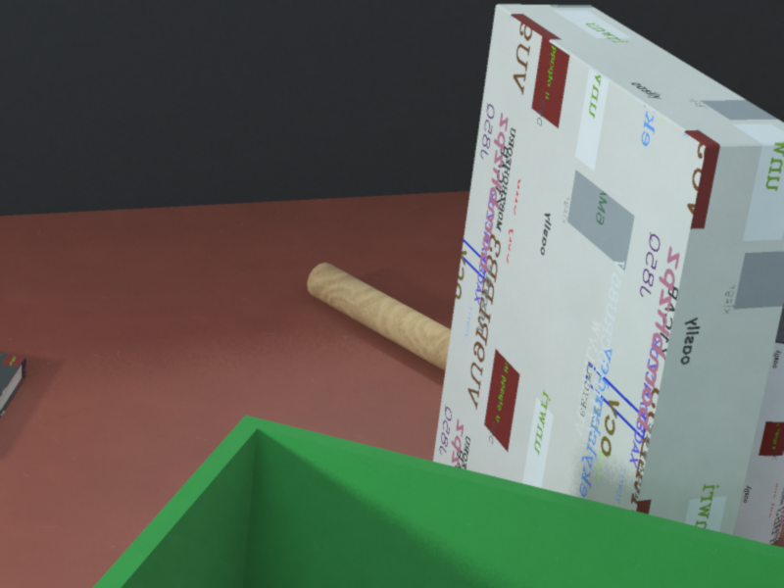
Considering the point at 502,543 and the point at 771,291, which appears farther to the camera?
the point at 771,291

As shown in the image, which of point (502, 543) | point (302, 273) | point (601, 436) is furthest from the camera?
point (302, 273)

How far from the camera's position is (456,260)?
133.6 cm

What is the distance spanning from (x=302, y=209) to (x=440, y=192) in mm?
131

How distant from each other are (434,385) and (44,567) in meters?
0.322

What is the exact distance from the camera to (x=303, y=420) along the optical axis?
107.5 cm

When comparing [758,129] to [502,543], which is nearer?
[502,543]

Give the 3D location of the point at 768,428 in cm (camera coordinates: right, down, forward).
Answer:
(20.0, 7.2, 95.6)

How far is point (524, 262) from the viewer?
33.86 inches

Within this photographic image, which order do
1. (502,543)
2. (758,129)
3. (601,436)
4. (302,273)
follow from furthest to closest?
1. (302,273)
2. (601,436)
3. (758,129)
4. (502,543)

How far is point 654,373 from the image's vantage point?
2.465ft

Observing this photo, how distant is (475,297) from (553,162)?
11.2 cm

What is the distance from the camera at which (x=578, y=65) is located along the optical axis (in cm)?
80.0

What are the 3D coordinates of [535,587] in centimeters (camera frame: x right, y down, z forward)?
(5.5, 11.2, 68.9)

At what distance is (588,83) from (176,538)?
0.949ft

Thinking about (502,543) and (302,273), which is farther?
(302,273)

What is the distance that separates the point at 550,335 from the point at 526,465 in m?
0.071

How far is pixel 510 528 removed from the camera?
2.240 feet

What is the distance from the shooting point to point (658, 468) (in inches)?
30.15

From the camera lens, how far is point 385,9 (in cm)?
137.7

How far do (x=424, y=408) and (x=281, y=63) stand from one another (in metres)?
0.365

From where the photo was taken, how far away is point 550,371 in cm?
84.1

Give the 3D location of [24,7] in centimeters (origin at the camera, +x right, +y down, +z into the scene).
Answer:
(-25.7, -20.1, 125.9)
